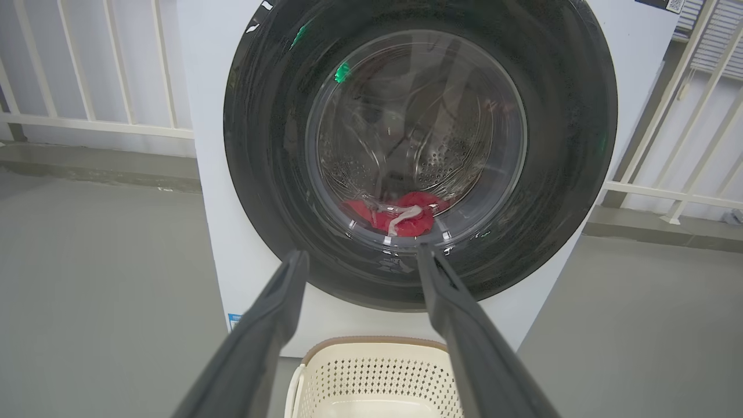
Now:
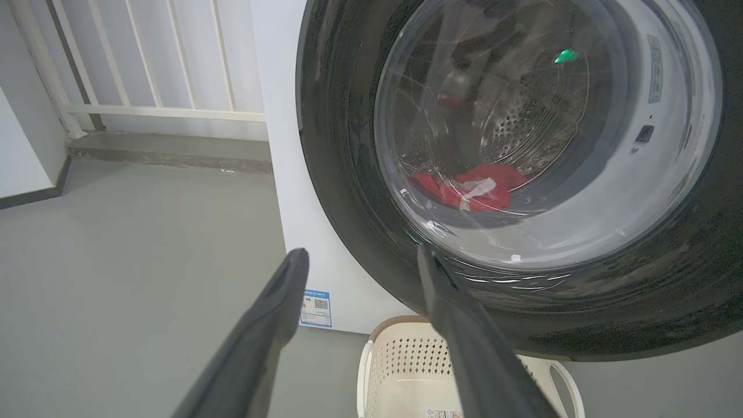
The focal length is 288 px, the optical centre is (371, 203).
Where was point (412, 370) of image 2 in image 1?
[348, 392]
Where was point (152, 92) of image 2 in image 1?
[84, 105]
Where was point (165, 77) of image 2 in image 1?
[100, 89]
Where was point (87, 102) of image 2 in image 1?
[6, 110]
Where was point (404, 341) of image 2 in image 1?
[339, 363]
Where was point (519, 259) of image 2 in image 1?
hidden
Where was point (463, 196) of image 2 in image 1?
[392, 221]
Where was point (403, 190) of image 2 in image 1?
[336, 213]
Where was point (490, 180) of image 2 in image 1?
[416, 207]
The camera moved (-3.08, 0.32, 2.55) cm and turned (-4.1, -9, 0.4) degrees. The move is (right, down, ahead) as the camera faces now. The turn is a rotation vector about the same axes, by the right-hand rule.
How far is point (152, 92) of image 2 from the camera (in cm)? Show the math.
Match in image 1: (84, 105)
Lens distortion: too large to triangulate
Depth by eye ~ 105.7 cm
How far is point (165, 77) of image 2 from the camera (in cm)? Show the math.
Match in image 1: (100, 89)
Lens distortion: too large to triangulate
Depth by eye ~ 102.8 cm
